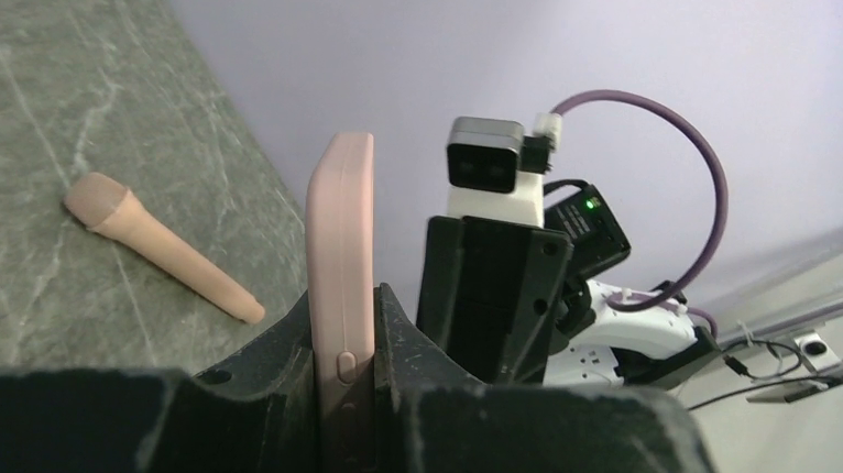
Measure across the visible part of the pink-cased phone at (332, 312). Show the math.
True size ≈ 1.2 cm
Edges: (310, 313), (373, 312)
Apparent size = √((373 - 310)² + (313 - 312)²) = 63 px
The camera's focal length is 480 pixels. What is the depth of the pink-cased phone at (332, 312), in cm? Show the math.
Distance from the camera = focal length · true size / apparent size = 480 · 1.2 / 63 = 9.1 cm
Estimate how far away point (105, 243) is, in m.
0.430
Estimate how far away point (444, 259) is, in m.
0.276
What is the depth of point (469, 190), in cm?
29.5
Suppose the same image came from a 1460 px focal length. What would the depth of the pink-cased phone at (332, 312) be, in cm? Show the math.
Distance from the camera = focal length · true size / apparent size = 1460 · 1.2 / 63 = 27.8 cm
